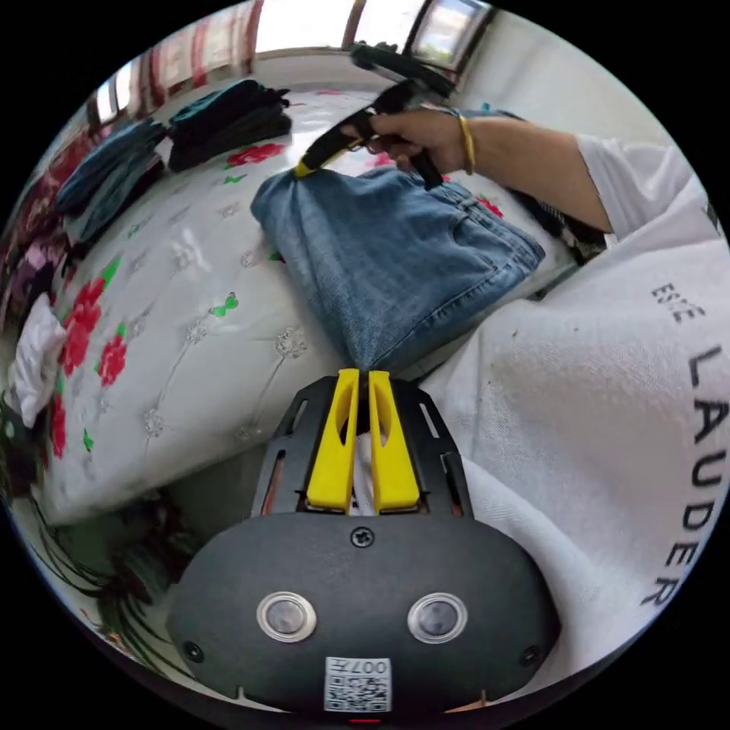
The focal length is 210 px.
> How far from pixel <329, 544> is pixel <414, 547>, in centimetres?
2.2 centimetres
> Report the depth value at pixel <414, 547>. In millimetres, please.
43 millimetres
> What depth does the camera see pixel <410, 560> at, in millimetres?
40 millimetres
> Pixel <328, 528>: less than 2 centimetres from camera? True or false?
false
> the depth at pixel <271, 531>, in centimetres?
4.5 centimetres
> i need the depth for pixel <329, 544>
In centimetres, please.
4.4 centimetres
